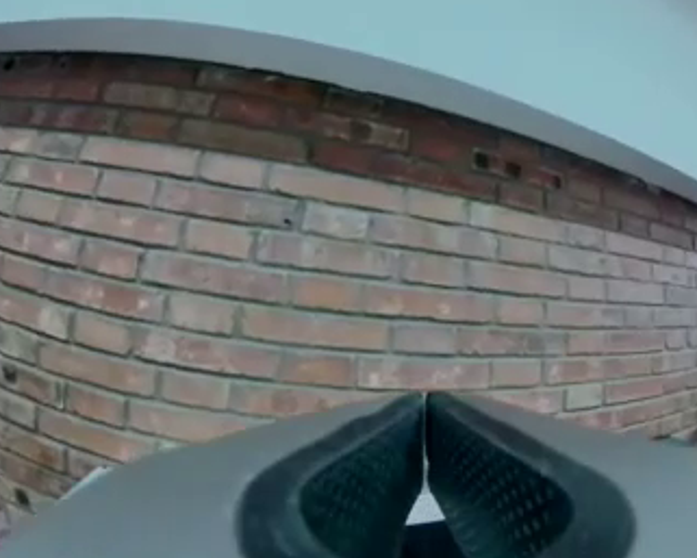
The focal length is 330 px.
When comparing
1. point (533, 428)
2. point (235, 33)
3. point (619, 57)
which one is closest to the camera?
point (533, 428)

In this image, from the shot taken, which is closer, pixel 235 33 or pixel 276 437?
pixel 276 437

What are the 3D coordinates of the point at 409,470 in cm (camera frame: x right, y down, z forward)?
(1.8, 6.6, 10.4)

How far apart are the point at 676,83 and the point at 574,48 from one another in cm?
42.8

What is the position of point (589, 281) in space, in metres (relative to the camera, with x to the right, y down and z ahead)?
(0.503, 0.017, 0.575)

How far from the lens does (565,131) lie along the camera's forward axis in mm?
476

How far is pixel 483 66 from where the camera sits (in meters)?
0.43

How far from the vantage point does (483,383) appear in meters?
0.54

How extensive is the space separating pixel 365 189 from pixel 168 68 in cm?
43.9

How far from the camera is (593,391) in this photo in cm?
55.8

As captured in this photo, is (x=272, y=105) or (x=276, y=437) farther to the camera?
(x=272, y=105)

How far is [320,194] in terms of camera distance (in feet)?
1.75

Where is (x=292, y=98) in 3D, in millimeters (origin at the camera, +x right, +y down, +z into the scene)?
(-111, -315, 536)

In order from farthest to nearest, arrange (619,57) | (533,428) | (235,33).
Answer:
(619,57) > (235,33) > (533,428)

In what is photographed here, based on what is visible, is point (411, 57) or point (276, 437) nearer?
point (276, 437)

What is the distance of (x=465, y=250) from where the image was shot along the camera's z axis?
1.809ft

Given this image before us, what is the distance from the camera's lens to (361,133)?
54.5cm

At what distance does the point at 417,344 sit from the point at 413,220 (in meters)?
0.21

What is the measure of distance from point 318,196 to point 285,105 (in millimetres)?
180

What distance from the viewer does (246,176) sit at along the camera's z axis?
523mm

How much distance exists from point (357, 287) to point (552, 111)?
450 mm

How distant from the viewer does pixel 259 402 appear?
1.645ft

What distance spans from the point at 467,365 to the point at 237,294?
0.39 metres
